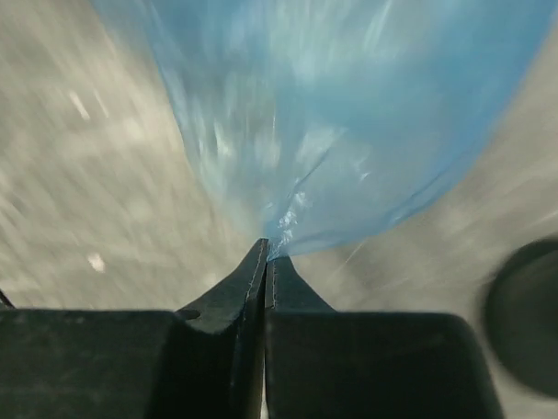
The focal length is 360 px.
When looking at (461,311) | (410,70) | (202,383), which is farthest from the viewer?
(461,311)

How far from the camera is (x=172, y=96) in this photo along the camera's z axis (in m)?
0.231

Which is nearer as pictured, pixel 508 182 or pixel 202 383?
pixel 202 383

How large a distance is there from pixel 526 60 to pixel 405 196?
4.24 inches

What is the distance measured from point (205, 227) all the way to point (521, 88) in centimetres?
21.7

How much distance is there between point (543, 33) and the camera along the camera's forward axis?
0.688ft

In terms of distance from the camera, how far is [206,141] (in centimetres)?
23.4

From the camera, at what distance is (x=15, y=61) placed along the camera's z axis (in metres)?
0.235

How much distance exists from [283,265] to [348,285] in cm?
14.2

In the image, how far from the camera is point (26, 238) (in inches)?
10.00

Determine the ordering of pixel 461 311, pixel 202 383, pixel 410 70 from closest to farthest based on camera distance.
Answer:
pixel 202 383, pixel 410 70, pixel 461 311

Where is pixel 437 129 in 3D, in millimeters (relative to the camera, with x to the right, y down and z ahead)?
(98, -50, 222)

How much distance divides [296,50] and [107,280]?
0.201m

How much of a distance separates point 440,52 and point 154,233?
21.6 centimetres

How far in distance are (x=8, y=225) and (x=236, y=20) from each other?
0.211 meters

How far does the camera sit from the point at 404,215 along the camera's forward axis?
0.233 m

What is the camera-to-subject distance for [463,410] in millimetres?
29

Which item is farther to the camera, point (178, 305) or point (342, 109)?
point (178, 305)

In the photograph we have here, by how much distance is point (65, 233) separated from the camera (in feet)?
0.824

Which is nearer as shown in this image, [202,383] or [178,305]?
[202,383]

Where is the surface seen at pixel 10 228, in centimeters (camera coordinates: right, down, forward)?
(-18.9, 1.3, 25.4)

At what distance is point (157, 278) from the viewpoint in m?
0.252

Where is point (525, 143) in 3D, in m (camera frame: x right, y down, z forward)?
(0.153, -0.041, 0.220)
